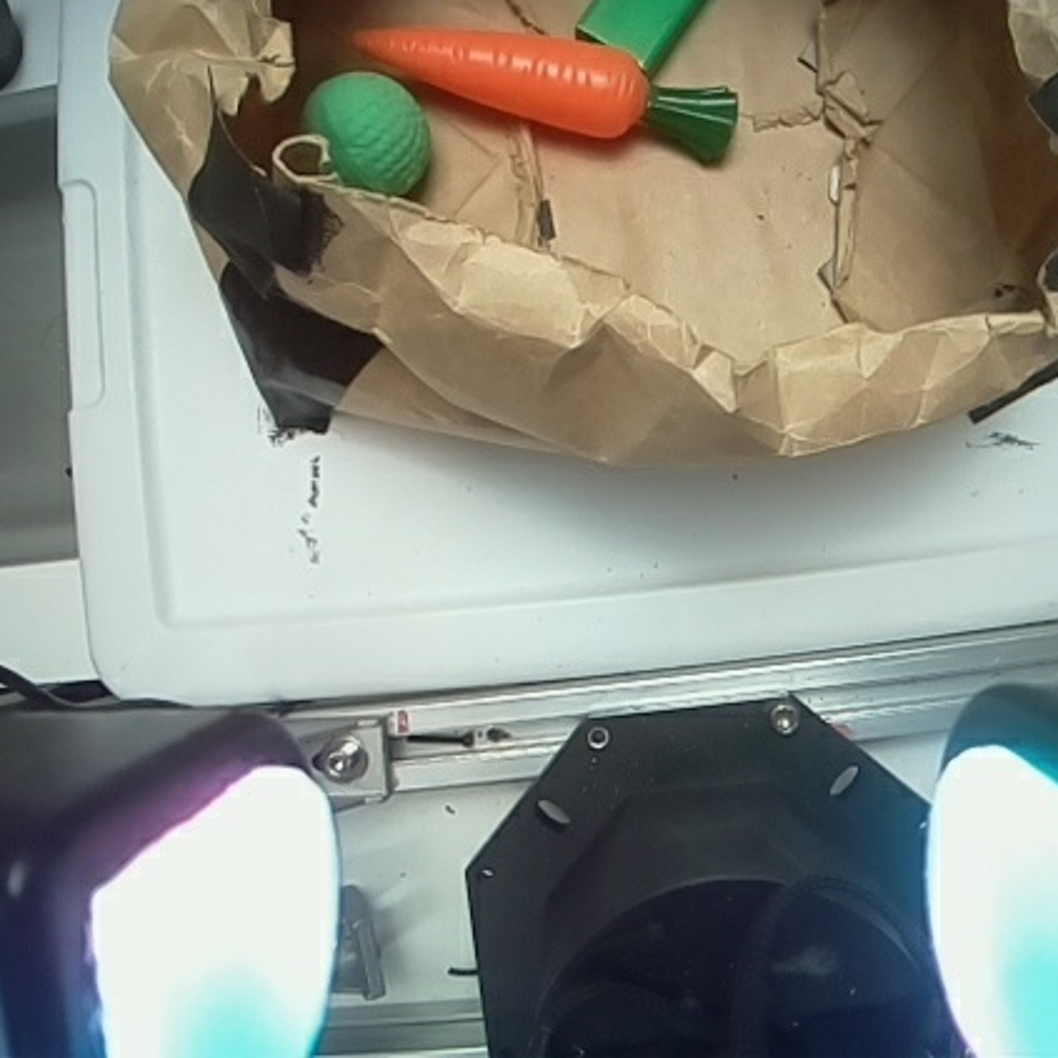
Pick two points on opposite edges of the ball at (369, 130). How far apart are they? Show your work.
True size: about 3.9 cm
Edge pixels: (303, 114), (431, 146)
Apparent size = sqrt((431 - 303)^2 + (146 - 114)^2) = 132 px
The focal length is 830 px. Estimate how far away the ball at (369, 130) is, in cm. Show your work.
Distance = focal length * true size / apparent size = 830 * 3.9 / 132 = 24.5 cm
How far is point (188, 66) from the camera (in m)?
0.188
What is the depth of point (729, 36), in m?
0.284
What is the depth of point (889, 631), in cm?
27.1
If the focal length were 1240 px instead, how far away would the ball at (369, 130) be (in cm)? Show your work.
Distance = focal length * true size / apparent size = 1240 * 3.9 / 132 = 36.6 cm
